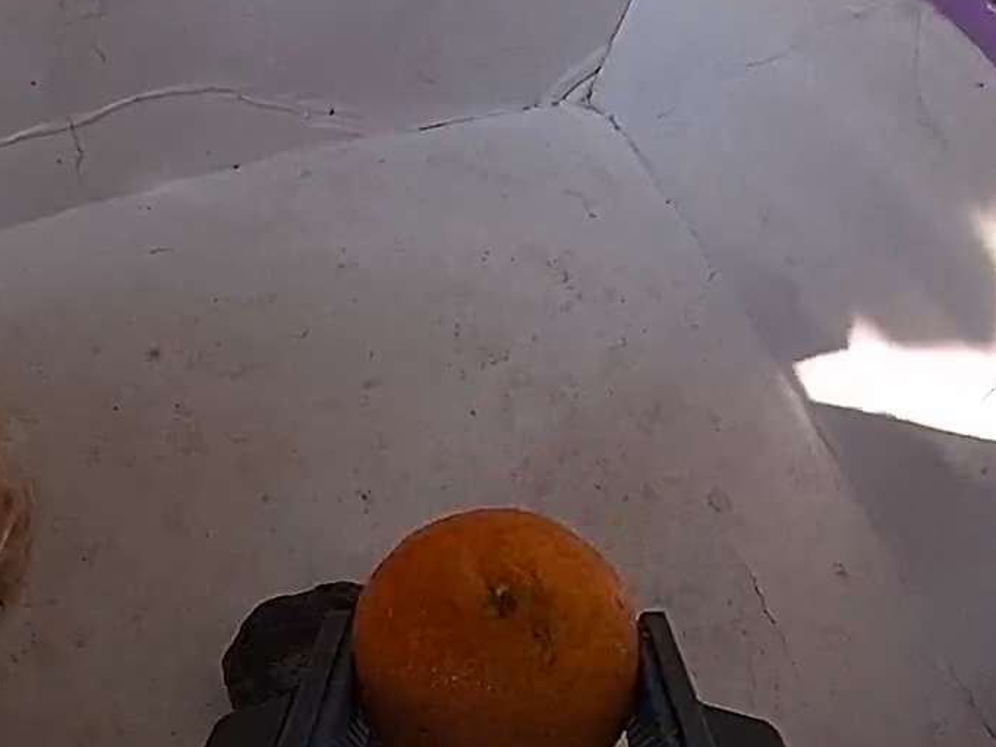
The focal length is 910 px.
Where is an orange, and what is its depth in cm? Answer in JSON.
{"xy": [491, 634], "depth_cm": 9.9}
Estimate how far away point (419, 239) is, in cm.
23.7
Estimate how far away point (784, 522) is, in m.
0.218
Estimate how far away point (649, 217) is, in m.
0.258
